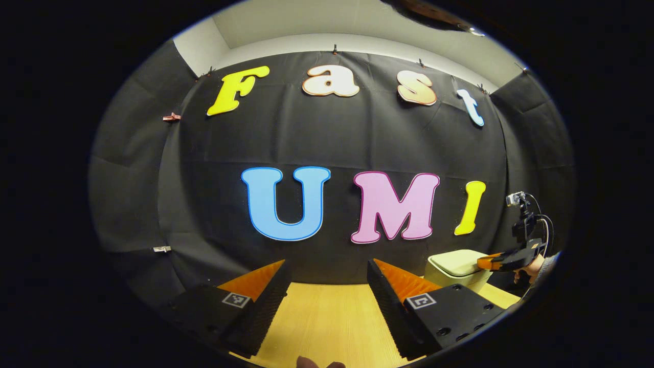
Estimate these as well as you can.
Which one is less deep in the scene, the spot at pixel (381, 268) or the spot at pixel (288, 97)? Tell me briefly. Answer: The closer one is the spot at pixel (381, 268).
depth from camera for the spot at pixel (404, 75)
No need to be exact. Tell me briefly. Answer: It's about 533 millimetres away.
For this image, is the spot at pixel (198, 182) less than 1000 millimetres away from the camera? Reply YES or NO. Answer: YES
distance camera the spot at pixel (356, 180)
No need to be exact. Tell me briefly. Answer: Roughly 545 millimetres.
